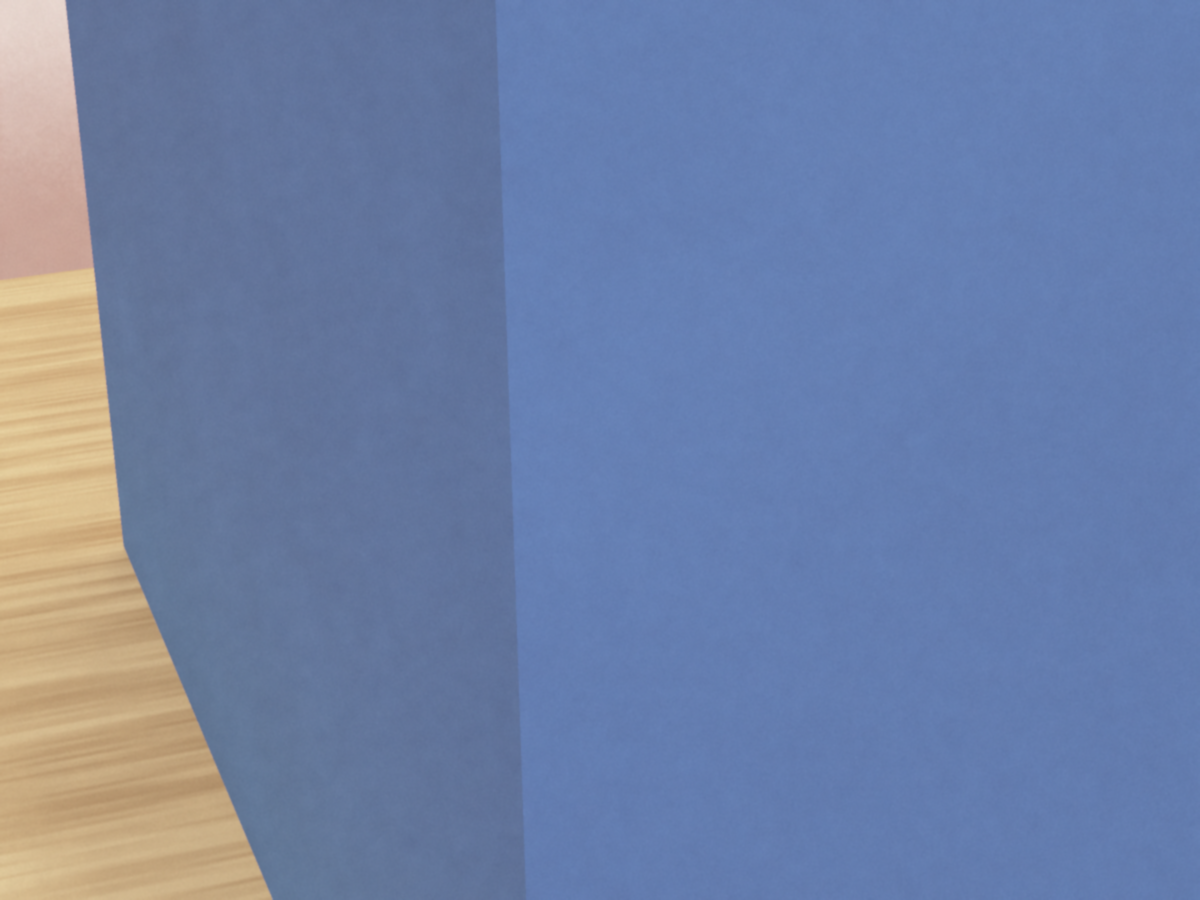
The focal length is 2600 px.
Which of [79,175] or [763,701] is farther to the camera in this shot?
[79,175]

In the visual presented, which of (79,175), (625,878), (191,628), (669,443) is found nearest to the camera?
(669,443)

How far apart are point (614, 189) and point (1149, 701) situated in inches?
3.91

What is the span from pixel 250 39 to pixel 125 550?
0.814 ft

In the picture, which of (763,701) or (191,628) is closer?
(763,701)

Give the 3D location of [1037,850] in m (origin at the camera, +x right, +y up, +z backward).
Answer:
(0.053, -0.048, -0.313)

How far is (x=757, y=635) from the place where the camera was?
28.6 centimetres

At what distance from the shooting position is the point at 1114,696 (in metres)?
0.307

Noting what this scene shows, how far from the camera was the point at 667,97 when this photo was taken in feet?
0.839

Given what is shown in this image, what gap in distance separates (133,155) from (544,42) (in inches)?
9.63

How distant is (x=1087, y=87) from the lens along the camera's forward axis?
0.272 metres

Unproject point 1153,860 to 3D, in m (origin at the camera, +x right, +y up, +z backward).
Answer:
(0.068, -0.051, -0.320)

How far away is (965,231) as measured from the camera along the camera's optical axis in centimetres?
27.4

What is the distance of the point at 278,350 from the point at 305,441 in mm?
16

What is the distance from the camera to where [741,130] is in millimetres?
260

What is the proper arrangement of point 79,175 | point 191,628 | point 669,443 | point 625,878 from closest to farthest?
1. point 669,443
2. point 625,878
3. point 191,628
4. point 79,175

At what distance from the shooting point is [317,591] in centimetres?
37.7

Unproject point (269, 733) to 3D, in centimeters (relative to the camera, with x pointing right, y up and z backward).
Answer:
(-5.6, -4.8, -43.8)

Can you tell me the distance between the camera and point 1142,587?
302mm

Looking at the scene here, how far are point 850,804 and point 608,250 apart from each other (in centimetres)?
7.8

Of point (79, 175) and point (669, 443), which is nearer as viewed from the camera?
point (669, 443)

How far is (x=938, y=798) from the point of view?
304 mm

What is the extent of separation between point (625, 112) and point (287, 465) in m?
0.142
